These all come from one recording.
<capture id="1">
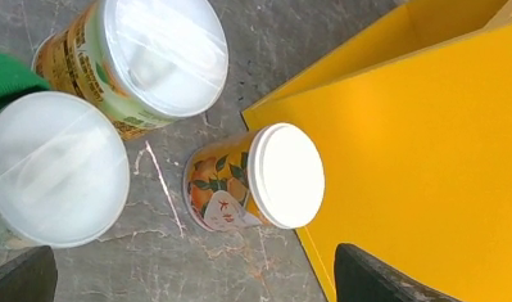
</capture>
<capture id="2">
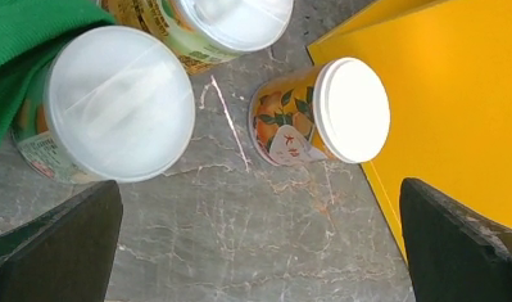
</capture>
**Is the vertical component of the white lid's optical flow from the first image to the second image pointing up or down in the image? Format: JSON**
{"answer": "up"}

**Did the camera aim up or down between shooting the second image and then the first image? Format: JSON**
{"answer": "up"}

